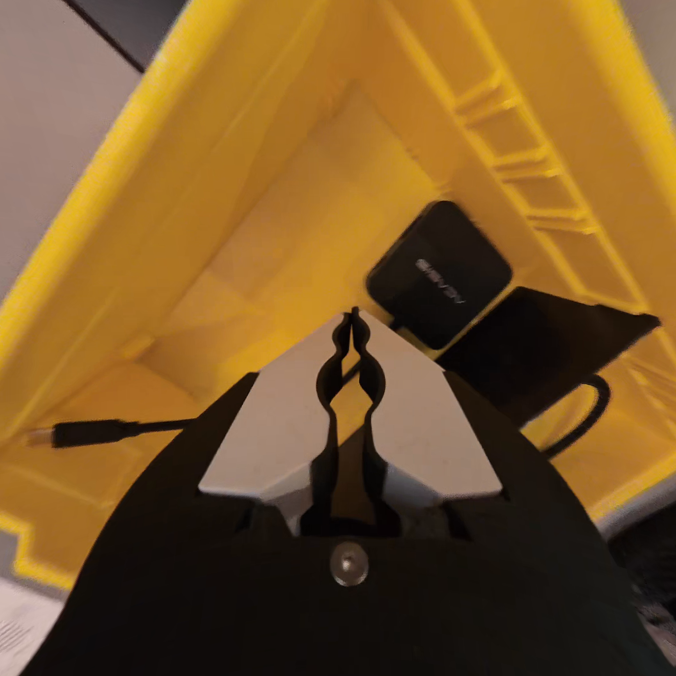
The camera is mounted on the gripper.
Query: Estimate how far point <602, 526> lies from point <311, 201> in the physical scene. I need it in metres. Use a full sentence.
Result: Measured in 3D, the distance from point <311, 201> to point <602, 526> is 0.38 metres.
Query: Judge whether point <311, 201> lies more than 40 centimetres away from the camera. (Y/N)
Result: N
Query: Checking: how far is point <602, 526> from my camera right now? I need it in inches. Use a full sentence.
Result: Seen from the camera, point <602, 526> lies at a depth of 11 inches.
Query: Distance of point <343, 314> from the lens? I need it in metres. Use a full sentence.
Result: The estimated depth of point <343, 314> from the camera is 0.13 metres.
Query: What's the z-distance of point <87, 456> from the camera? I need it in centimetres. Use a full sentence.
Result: The z-distance from the camera to point <87, 456> is 14 centimetres.
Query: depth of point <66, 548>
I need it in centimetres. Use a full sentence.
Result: From the lens, point <66, 548> is about 12 centimetres away.
